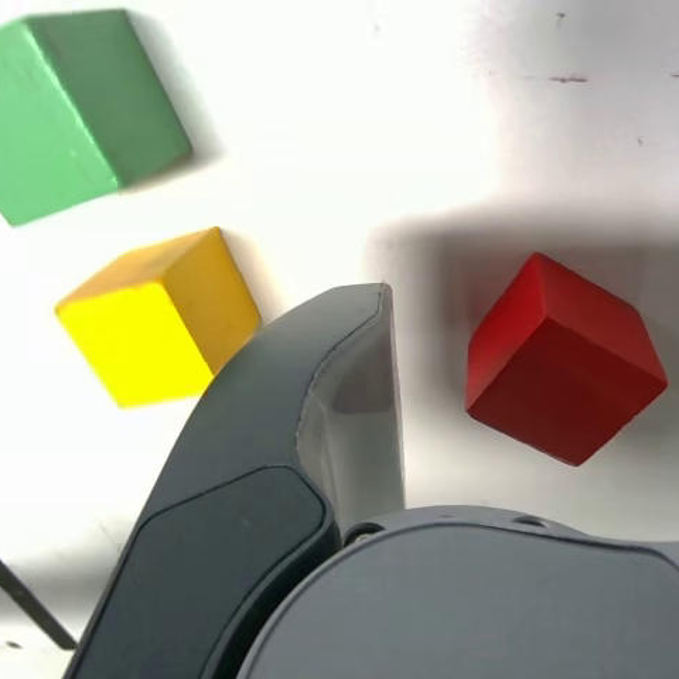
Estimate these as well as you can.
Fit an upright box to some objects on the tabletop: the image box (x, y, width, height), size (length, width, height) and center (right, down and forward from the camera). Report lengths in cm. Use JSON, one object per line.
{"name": "red cube", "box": [465, 253, 203, 212], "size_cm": [4.1, 4.1, 4.1], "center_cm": [6.5, 0.4, 16.4]}

